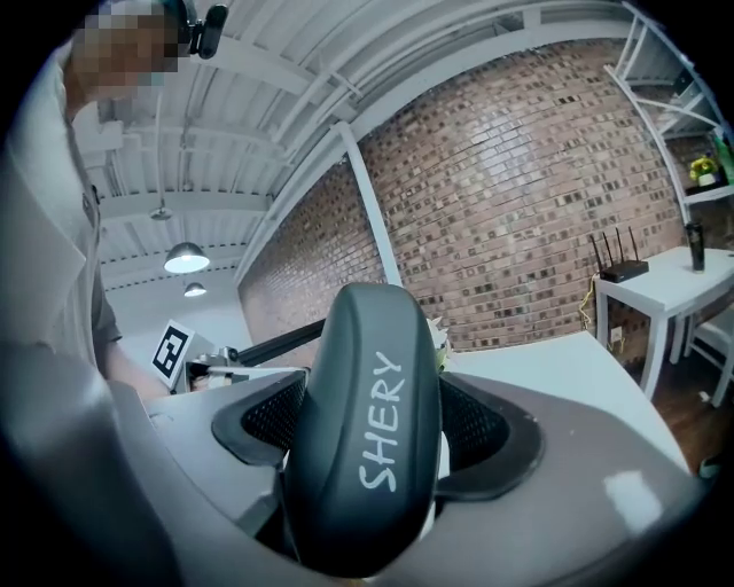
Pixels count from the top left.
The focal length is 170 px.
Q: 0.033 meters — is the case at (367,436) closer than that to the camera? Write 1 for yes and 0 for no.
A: 0
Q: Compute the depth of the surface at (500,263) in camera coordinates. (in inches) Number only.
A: 34.3
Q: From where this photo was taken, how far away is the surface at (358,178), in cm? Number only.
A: 117.4
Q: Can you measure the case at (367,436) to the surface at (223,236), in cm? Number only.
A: 425.1
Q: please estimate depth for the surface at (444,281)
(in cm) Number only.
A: 110.8
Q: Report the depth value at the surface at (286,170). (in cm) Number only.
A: 195.8
